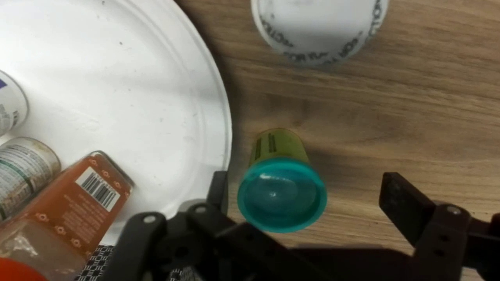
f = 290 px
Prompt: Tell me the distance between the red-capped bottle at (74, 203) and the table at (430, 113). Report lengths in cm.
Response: 23.7 cm

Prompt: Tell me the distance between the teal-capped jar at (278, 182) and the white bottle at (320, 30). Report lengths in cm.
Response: 9.1 cm

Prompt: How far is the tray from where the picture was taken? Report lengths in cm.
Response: 18.4 cm

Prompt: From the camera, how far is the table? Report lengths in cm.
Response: 19.3 cm

